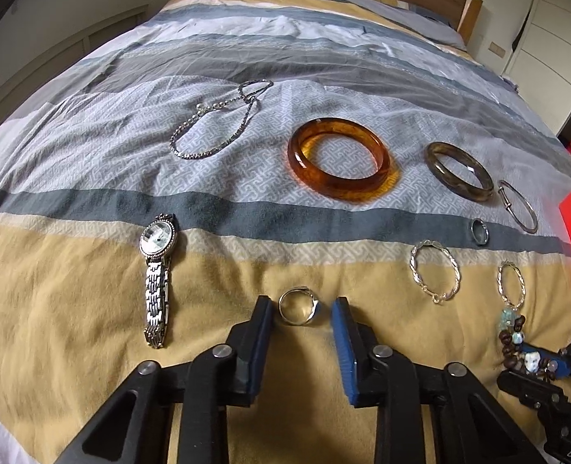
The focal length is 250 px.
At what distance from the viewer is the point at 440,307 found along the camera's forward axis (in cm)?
11.6

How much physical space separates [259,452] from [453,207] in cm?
19.5

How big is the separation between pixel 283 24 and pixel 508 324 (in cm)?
69.8

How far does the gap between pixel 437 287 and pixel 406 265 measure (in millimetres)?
24

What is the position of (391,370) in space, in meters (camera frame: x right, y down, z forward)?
(0.032, 0.042, 0.063)

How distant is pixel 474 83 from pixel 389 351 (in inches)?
30.48

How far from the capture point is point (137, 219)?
133 millimetres

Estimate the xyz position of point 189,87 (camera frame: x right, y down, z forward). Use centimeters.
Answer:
(-10.6, -15.6, 22.4)

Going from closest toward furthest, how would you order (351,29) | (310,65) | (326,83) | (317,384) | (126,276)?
(317,384)
(126,276)
(326,83)
(310,65)
(351,29)

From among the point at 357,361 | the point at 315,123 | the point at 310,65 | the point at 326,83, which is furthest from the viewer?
the point at 310,65

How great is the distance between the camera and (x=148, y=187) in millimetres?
146

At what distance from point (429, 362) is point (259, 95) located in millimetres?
253

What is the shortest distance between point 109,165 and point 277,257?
0.491ft

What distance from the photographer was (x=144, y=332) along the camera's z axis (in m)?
0.101

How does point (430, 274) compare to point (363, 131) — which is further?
point (363, 131)

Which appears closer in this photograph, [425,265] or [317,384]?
[317,384]

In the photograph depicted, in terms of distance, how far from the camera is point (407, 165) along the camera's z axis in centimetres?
17.8

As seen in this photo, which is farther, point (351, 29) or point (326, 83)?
point (351, 29)

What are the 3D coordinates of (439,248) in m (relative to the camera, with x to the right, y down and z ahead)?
(0.098, 0.010, 0.138)

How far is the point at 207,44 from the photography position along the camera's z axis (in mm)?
331

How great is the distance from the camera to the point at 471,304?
116 millimetres

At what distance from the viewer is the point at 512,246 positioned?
14.3 centimetres

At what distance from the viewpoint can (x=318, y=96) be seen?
226 millimetres
